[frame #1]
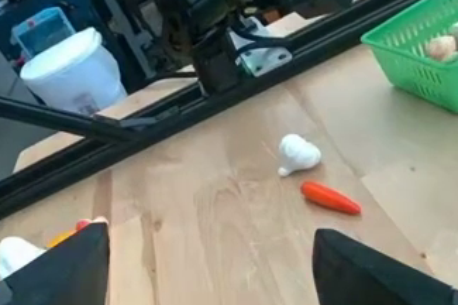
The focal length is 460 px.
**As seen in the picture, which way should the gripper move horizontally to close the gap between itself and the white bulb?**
Right.

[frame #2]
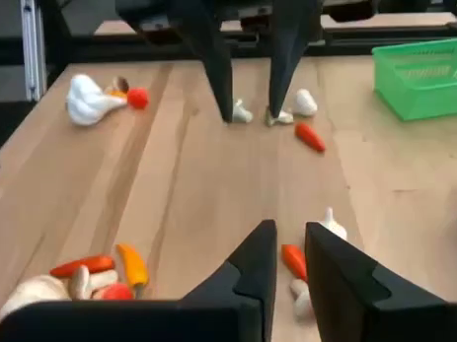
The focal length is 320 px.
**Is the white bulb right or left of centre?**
Right.

